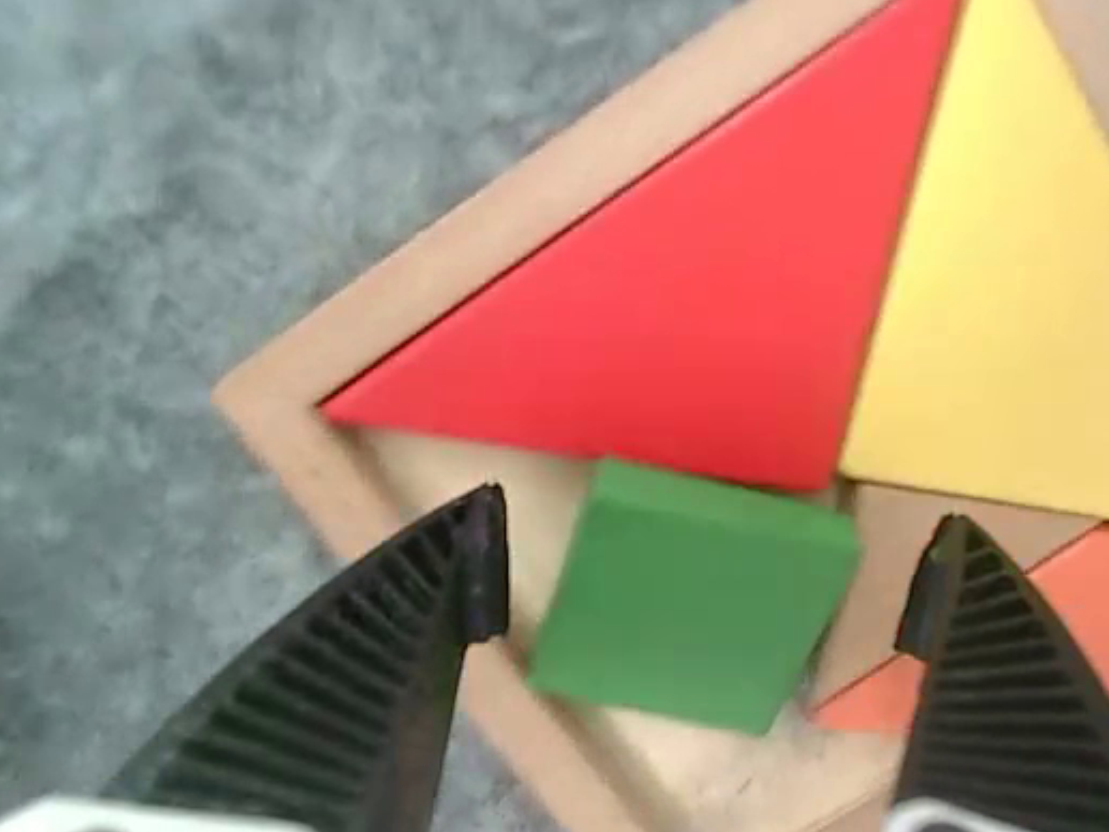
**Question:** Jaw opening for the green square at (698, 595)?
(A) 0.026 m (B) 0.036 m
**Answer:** (B) 0.036 m

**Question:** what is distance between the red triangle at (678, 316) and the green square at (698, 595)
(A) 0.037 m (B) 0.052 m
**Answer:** (A) 0.037 m

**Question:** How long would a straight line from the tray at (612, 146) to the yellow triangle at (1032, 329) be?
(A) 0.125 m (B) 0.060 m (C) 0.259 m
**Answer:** (B) 0.060 m

